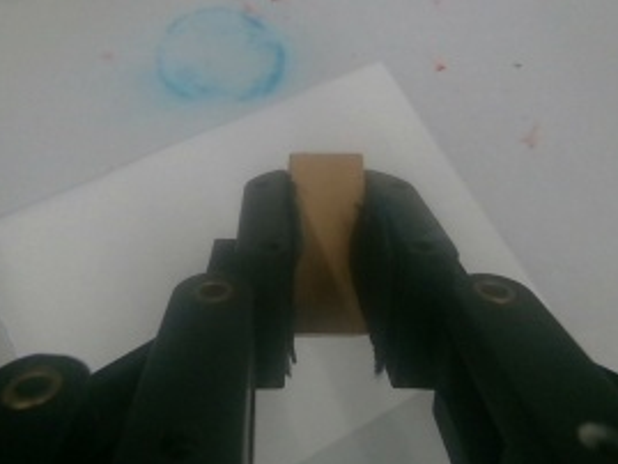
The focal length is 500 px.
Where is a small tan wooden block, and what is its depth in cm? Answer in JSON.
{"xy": [327, 173], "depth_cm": 10.7}
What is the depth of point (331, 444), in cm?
14.2
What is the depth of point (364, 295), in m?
0.094
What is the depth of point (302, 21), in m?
0.199
